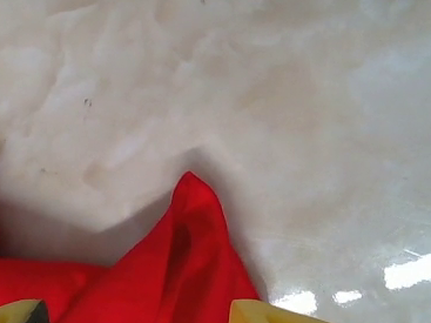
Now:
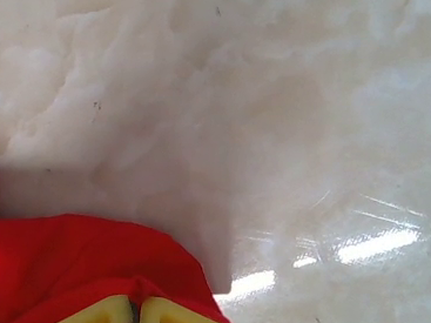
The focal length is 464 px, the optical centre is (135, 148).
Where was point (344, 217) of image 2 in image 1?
[348, 214]
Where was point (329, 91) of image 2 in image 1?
[322, 76]
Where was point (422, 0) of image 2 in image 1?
out of view
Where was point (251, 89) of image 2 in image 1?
[241, 79]
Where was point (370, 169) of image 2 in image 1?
[373, 160]
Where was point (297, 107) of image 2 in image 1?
[290, 95]
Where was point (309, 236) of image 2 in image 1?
[311, 235]
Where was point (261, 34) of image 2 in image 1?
[247, 21]
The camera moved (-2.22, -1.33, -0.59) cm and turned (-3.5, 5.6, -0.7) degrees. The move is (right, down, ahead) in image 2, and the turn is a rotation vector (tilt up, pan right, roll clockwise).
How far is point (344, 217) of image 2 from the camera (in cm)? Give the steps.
Match in image 1: (348, 214)
Lens distortion: small
Corrected for the turn = (348, 214) rotated by (3.5, -5.6, 0.7) degrees = (293, 186)
Parallax in x = 293 - 344 = -51 px
Pixels from centre = 293 - 135 = 158 px
Depth = (focal length · move right - pixels from centre · move ahead) / parallax = (464 · (-2.22) - 158 · (-0.59)) / (-51) = (-1030.08 - (-93.22)) / (-51) = -936.86 / (-51) = 18.4 cm
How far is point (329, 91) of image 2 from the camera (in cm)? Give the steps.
Match in image 1: (322, 76)
Lens distortion: small
Corrected for the turn = (322, 76) rotated by (3.5, -5.6, 0.7) degrees = (274, 52)
Parallax in x = 274 - 329 = -55 px
Pixels from centre = 274 - 135 = 139 px
Depth = (focal length · move right - pixels from centre · move ahead) / parallax = (464 · (-2.22) - 139 · (-0.59)) / (-55) = (-1030.08 - (-82.01)) / (-55) = -948.07 / (-55) = 17.2 cm
